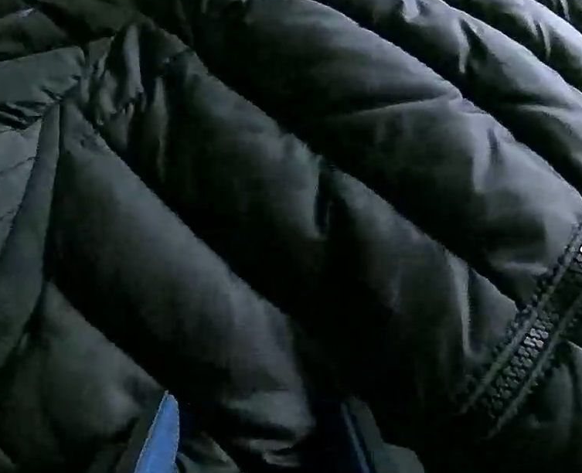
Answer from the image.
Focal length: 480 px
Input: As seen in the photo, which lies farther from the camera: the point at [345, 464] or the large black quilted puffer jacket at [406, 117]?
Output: Farther: the large black quilted puffer jacket at [406, 117]
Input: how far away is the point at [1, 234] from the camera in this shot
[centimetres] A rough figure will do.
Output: Depth: 12 centimetres.
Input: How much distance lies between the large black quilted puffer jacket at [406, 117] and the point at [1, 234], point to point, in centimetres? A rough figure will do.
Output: ~12 centimetres
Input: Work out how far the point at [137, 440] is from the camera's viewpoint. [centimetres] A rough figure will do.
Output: It's about 8 centimetres away.
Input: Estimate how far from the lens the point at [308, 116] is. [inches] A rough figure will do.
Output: Roughly 5 inches.
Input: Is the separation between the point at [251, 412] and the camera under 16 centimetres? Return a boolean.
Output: true
